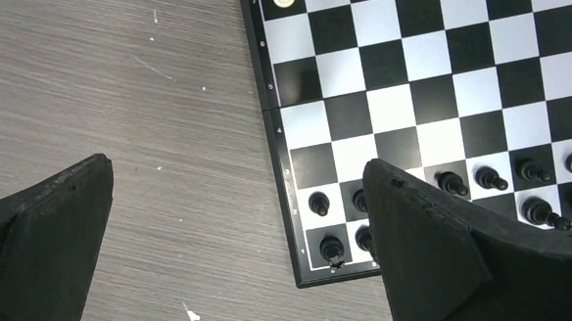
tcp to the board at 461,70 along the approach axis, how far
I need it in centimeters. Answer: 13.8 cm from the fingertips.
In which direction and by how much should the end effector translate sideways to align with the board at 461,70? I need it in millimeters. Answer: 160 mm right or so.
